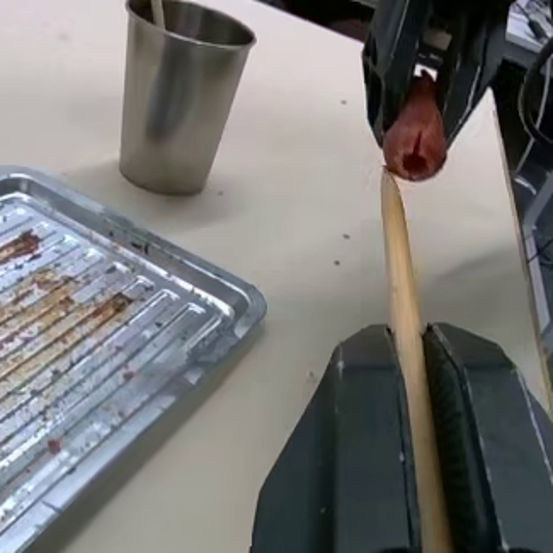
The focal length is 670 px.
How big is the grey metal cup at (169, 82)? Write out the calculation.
Actual size ≈ 10.1 cm
Edge pixels: (136, 183), (196, 6)
Size in pixels = √((196 - 136)² + (183 - 6)²) = 187 px
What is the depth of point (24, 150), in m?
0.34
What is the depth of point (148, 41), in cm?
31.7
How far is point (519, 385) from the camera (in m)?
0.08
